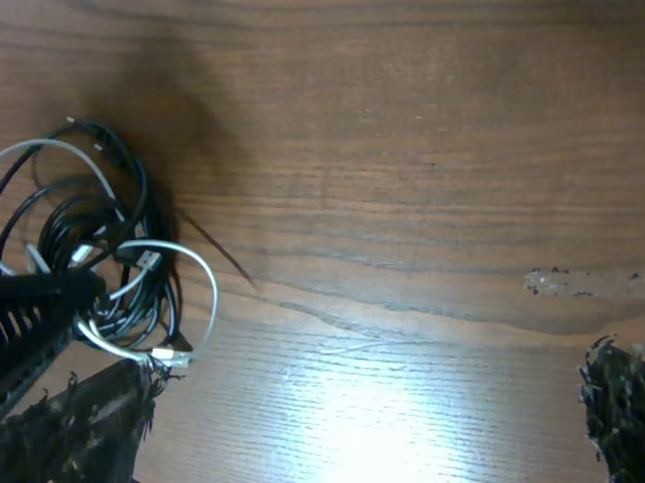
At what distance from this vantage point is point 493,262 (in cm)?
25.4

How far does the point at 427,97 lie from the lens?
0.257m

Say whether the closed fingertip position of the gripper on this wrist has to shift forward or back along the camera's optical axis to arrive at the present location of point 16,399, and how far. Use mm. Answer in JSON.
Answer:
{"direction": "forward", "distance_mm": 97}

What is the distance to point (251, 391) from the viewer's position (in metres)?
0.316

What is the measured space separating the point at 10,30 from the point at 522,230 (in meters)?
0.405

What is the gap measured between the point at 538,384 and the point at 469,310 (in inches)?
2.34

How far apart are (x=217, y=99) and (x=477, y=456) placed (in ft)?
0.952

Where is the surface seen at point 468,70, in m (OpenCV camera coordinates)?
(0.086, -0.101, 0.248)

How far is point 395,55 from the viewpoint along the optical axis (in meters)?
0.261

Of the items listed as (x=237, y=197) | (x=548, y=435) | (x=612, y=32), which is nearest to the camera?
(x=612, y=32)

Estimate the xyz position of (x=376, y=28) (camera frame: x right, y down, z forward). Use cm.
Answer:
(3.4, -13.0, 26.3)

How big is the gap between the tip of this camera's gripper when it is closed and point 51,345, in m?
0.167

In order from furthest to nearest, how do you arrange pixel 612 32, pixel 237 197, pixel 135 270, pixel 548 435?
pixel 135 270, pixel 237 197, pixel 548 435, pixel 612 32

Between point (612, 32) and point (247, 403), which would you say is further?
point (247, 403)

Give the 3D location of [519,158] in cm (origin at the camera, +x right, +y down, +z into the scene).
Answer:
(11.4, -4.8, 24.4)

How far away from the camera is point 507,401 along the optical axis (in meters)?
0.259

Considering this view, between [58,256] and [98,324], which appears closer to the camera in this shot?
[98,324]

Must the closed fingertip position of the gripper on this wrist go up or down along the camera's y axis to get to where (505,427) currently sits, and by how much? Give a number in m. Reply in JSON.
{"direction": "down", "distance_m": 0.081}

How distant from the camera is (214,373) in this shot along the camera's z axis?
32.5 centimetres

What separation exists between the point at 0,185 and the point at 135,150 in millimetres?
121

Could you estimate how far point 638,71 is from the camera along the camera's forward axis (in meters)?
0.220

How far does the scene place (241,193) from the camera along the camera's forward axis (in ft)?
0.996

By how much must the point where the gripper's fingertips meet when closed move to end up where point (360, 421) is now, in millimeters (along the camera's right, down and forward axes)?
(19, 87, 196)

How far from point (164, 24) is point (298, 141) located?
0.130 m

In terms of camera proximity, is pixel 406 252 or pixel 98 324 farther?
pixel 98 324

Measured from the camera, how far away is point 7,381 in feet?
0.609

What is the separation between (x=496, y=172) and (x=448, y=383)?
134 mm
